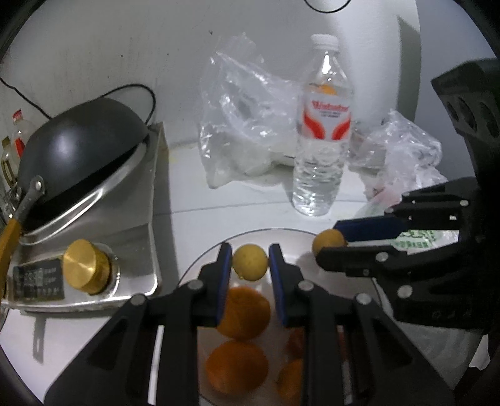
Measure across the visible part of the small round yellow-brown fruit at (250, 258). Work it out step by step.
Physical size ≈ 2.5 cm
Edges: (250, 243), (250, 281)
Size in pixels = 281 - 243 = 38 px
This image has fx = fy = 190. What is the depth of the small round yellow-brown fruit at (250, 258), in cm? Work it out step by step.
Distance = focal length × physical size / size in pixels = 190 × 2.5 / 38 = 12.5 cm
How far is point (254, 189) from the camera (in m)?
0.305
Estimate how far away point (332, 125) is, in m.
0.173
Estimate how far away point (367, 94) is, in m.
0.552
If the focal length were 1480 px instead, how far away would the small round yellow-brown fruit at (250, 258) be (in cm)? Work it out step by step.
Distance = focal length × physical size / size in pixels = 1480 × 2.5 / 38 = 97.4 cm
